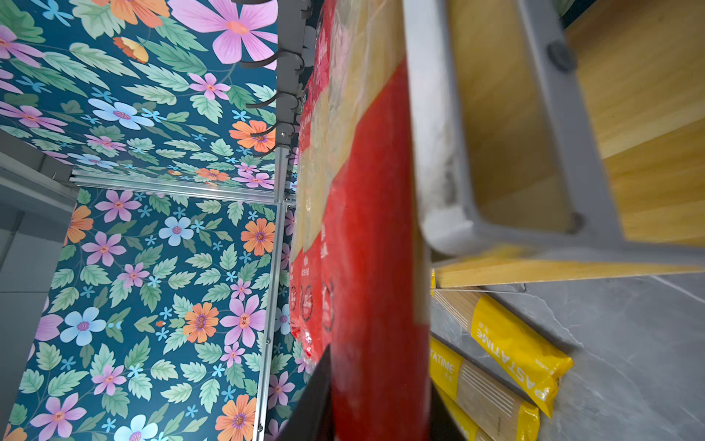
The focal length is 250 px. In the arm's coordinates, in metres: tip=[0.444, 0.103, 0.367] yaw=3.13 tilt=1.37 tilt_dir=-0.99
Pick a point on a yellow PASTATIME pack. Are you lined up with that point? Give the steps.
Yellow PASTATIME pack: at (534, 363)
Spot straight below the gripper: right of the picture
Offset right in the picture ≈ -0.196 m
Offset up in the picture ≈ -0.014 m
Picture right, in the arm's axes = (cos(yaw), sin(yaw)) = (cos(3.13), sin(3.13)) = (-1.000, 0.012)
Picture up, in the arm's axes = (-sin(yaw), cos(yaw)) = (-0.012, -1.000)
Move = offset right × picture right + offset up × picture up = -0.196 × (-1.000, 0.012) + (-0.014) × (-0.012, -1.000) = (0.196, 0.012) m
Target = tip + move = (0.444, 0.103) + (0.196, 0.012) = (0.640, 0.115) m
Length of the move = √(0.196² + 0.012²) = 0.196 m
Lined up (within 0.02 m)? 0.196 ≥ 0.02, so no
